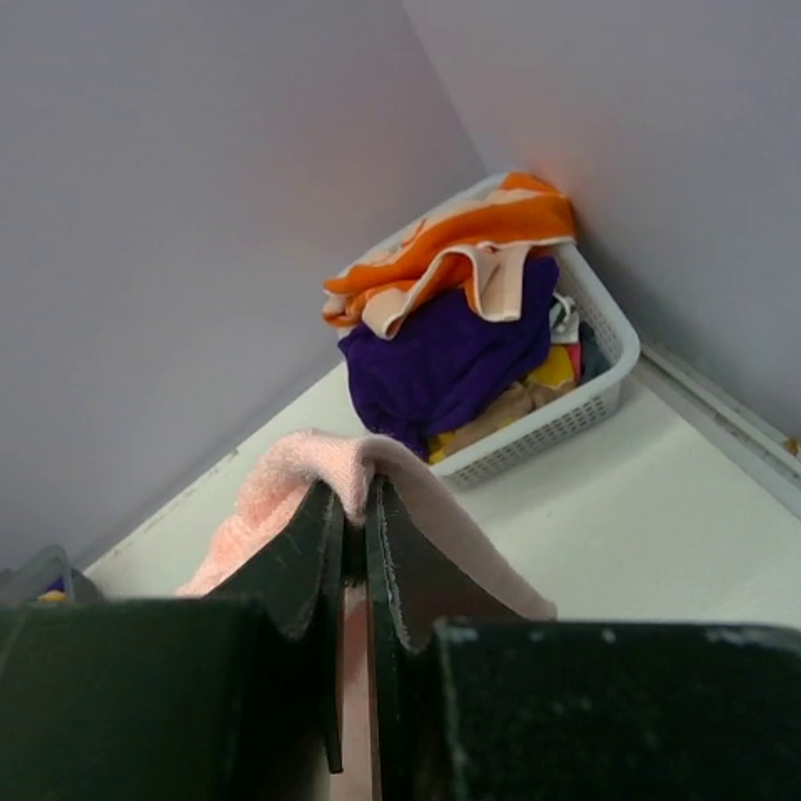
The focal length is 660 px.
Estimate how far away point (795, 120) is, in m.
0.330
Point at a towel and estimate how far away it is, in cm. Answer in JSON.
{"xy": [473, 246], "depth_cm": 58.3}
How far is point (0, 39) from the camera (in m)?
0.570
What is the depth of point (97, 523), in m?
0.916
